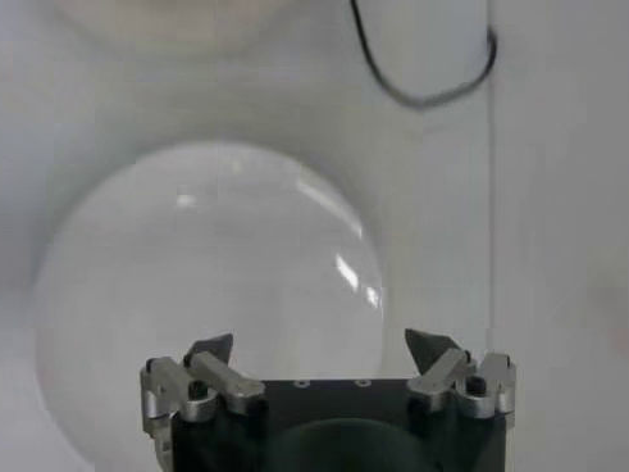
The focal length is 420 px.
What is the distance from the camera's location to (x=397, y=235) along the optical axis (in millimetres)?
458

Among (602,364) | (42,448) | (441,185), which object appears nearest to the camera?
(42,448)

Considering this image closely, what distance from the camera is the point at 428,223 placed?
18.59 inches

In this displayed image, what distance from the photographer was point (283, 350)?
0.41 metres

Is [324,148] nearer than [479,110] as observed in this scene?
Yes

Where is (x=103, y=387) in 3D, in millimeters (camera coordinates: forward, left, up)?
(350, 180, -129)

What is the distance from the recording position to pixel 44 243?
344mm

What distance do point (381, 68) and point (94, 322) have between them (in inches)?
14.95

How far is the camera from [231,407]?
147 millimetres

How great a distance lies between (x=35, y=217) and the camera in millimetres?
343

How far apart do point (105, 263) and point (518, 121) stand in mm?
486

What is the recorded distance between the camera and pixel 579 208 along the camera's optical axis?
1.799 feet

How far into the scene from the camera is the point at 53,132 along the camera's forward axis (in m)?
0.35

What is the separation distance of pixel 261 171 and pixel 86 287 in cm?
18.4

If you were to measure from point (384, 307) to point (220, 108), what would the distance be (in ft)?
0.85

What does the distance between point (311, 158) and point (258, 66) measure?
0.340 feet

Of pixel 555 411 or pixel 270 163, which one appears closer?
pixel 270 163

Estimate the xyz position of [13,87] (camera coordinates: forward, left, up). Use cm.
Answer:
(34.3, 25.1, 12.3)

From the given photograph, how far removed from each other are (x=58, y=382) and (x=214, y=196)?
0.20 meters

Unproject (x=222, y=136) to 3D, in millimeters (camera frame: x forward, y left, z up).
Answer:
(400, 88, 94)

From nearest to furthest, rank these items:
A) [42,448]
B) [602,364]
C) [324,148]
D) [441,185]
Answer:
[42,448] → [324,148] → [441,185] → [602,364]

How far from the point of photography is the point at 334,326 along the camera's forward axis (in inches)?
16.76

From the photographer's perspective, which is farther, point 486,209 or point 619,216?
point 619,216
